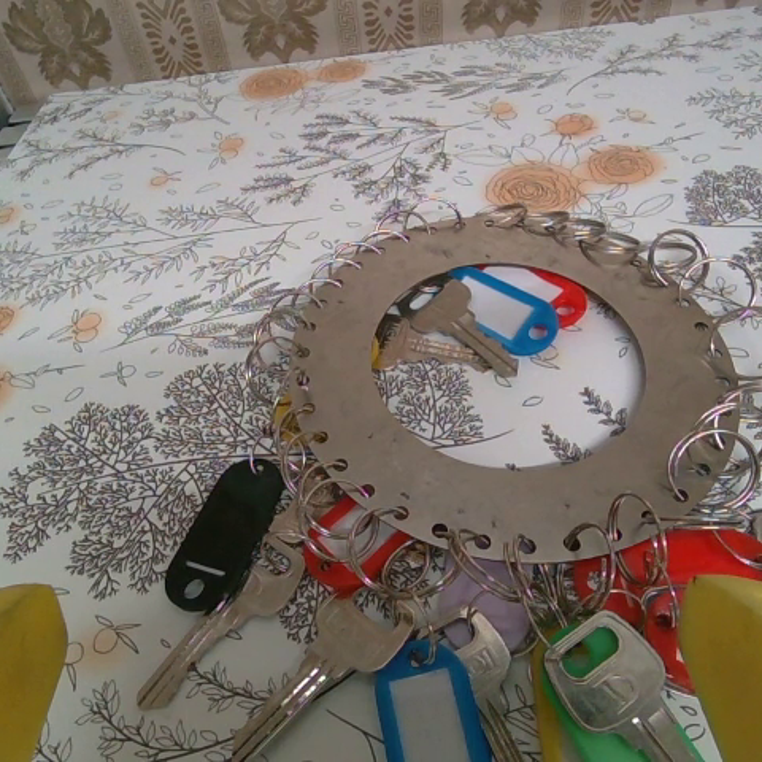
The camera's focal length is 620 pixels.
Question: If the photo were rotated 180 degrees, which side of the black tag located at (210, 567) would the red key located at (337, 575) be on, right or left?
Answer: left

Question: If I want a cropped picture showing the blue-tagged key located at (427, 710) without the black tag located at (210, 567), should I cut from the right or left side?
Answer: left

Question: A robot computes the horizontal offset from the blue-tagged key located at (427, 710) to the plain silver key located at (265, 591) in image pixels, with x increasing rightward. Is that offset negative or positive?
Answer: negative

